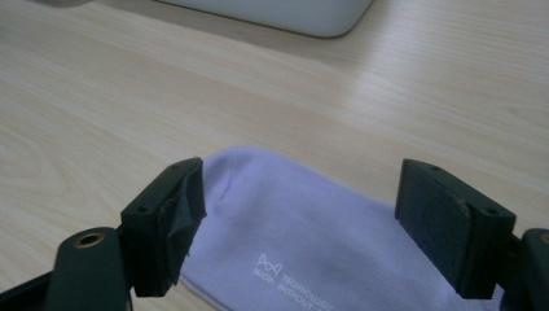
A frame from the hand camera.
1. Say the depth of pixel column 385, row 136. In cm, please. A rough figure will do. Don't use digits.
Eighteen centimetres.
2. Give me the depth of pixel column 451, row 91. In cm, please. A rough figure will do. Don't use digits.
Twenty centimetres.
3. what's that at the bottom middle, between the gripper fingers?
It's a piece of purple fabric with white printing on it, maybe a cloth or a pouch.
4. How far back from the lens is the spot at column 304, row 233 in cm? A rough figure will do. Don't use digits.
Fifteen centimetres.
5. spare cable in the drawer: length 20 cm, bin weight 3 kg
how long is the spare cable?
20 cm
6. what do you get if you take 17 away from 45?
45 minus 17 is 28.
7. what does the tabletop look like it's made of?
Light wood or wood laminate
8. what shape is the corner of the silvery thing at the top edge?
Rounded
